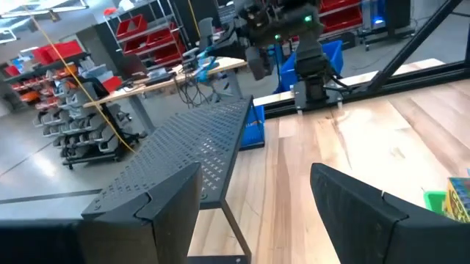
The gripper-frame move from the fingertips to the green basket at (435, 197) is 8.9 in right, 4.4 in down and 5.6 in forward.
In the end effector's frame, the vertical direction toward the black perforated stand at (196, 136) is down.
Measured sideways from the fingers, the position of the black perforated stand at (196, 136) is 3.4 in left.
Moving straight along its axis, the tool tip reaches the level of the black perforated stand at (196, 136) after 12.2 in.
